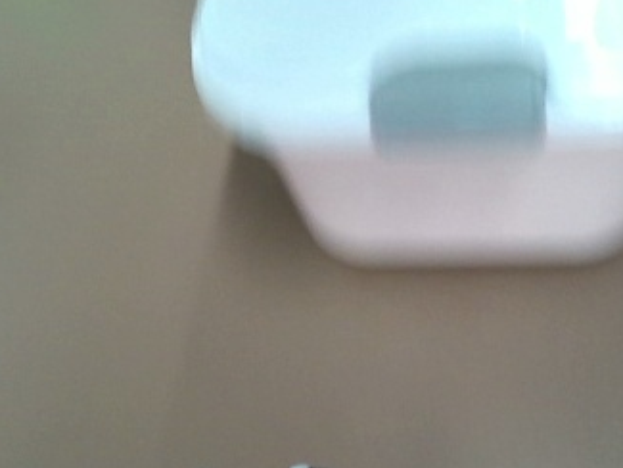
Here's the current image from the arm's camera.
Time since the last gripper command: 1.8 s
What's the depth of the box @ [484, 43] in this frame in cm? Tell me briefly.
Somewhere near 28 cm.
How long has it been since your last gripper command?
It has been 1.8 seconds since the last gripper command.
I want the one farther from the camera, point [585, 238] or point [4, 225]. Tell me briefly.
Point [4, 225] sits farther back.
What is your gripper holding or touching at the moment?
Nothing that can be seen
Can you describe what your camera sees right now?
The view is blurry and shows a pale plastic container with a grey-green tab on its front edge, cut off by the top and right of the picture. It rests on a plain brown surface. A tiny pale spot shows at the bottom edge, but it's too little to identify.
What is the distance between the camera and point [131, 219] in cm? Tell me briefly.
Roughly 47 cm.
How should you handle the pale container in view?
Hold it steady by its sides with a gentle grip and keep it level in case there is something inside.
